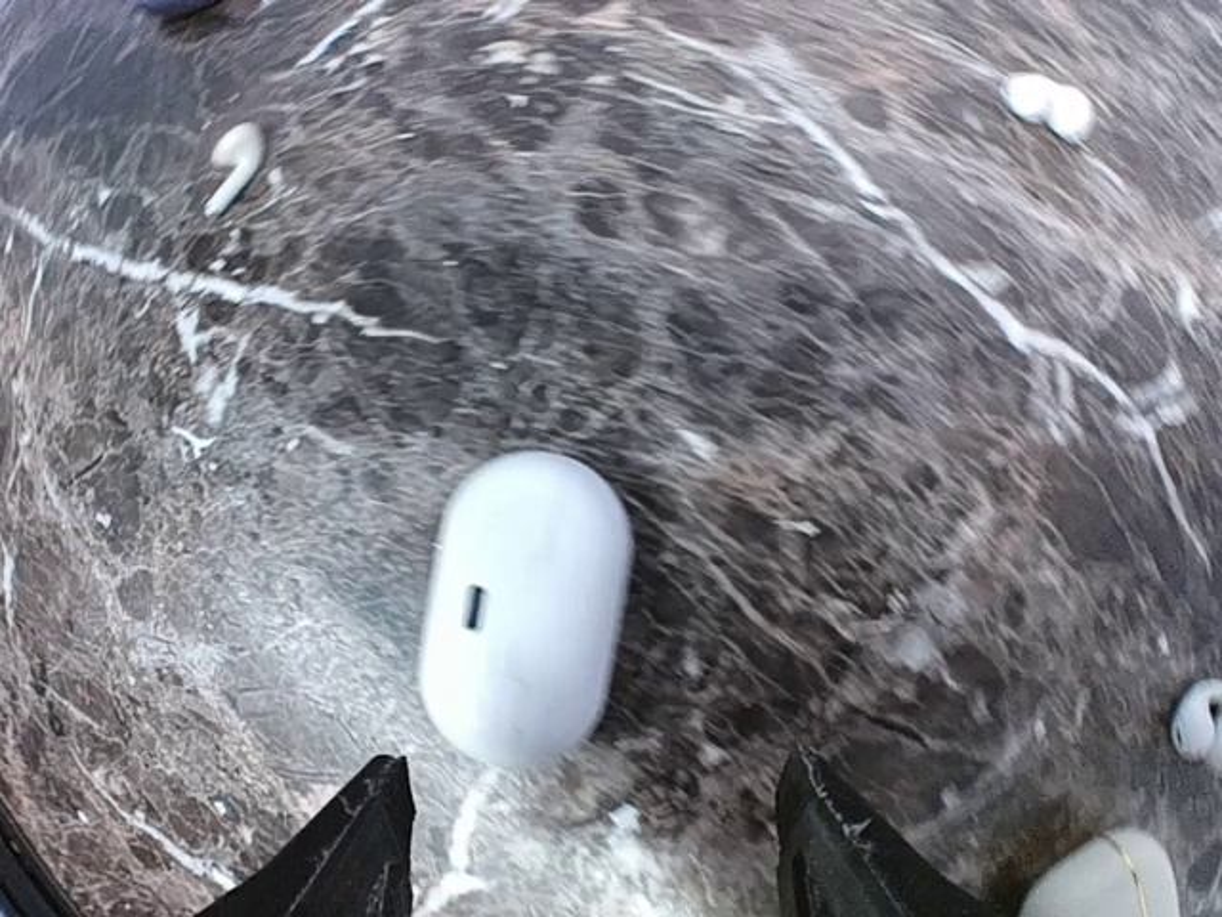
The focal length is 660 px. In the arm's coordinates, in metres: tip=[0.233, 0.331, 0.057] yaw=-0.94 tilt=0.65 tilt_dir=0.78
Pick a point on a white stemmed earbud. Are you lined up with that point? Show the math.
White stemmed earbud: pixel (239, 151)
Spot straight below the gripper: (619, 731)
Offset right in the picture ≈ -0.119 m
Offset up in the picture ≈ 0.165 m
Picture right, in the arm's axes = (cos(yaw), sin(yaw)) = (cos(-0.94), sin(-0.94)) = (0.590, -0.808)
Picture up, in the arm's axes = (-sin(yaw), cos(yaw)) = (0.808, 0.590)
Move = offset right × picture right + offset up × picture up = -0.119 × (0.590, -0.808) + 0.165 × (0.808, 0.590) = (0.063, 0.194) m
Target = tip + move = (0.233, 0.331) + (0.063, 0.194) = (0.296, 0.525) m
Distance to move = √(0.063² + 0.194²) = 0.204 m
Lined up (within 0.02 m)? 0.204 ≥ 0.02, so no
